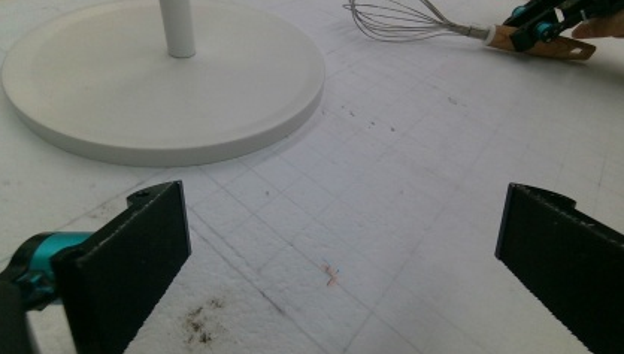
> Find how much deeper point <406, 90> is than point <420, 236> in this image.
Subtracting the depth of point <420, 236> from that of point <406, 90> gives 10.1 centimeters.
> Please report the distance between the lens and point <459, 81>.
The distance from the camera to point <459, 81> is 29.0 centimeters.
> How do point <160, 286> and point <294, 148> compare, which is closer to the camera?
Between point <160, 286> and point <294, 148>, the lens is nearest to point <160, 286>.
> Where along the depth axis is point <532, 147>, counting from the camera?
The distance between the lens and point <532, 147> is 23.5 centimeters.
